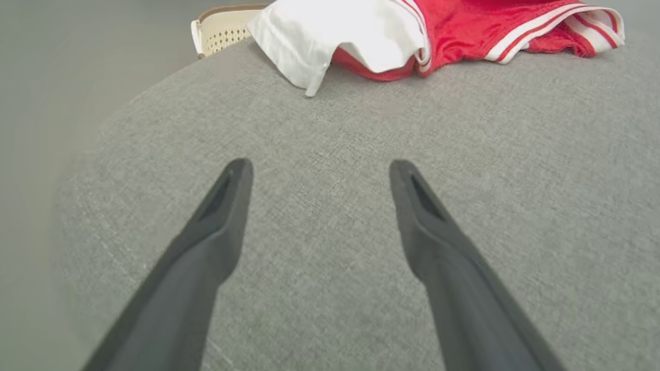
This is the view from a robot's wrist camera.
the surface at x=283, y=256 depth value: 0.162 m
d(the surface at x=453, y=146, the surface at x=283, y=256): 0.108 m
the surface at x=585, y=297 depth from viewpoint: 0.151 m
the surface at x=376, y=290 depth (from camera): 0.154 m
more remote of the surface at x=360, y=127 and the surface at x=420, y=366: the surface at x=360, y=127
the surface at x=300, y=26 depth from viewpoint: 0.221 m
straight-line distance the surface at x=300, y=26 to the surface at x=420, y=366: 0.192 m
